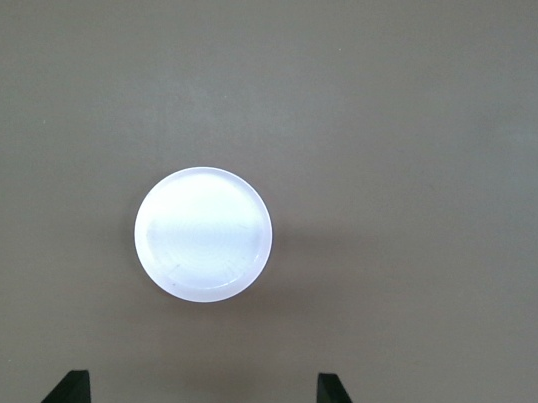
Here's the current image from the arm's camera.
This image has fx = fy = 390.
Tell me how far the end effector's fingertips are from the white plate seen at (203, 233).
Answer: Around 37.4 centimeters, I'd say.
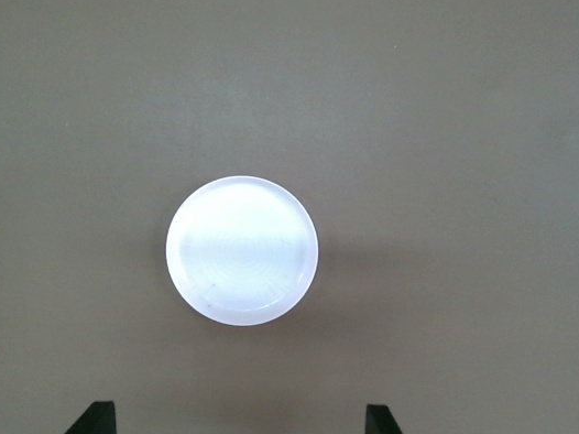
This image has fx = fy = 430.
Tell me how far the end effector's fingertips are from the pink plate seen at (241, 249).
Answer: Around 37.1 centimeters, I'd say.
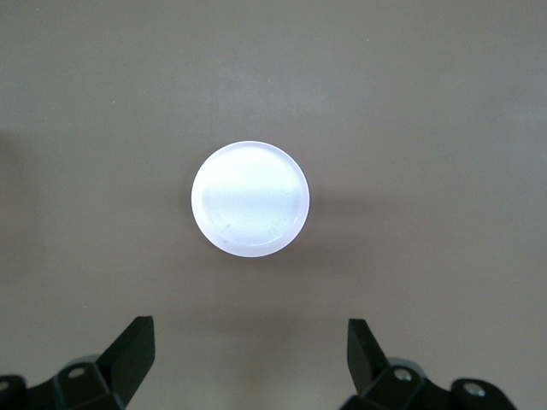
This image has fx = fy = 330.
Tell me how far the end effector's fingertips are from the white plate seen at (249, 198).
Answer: Around 37.2 centimeters, I'd say.
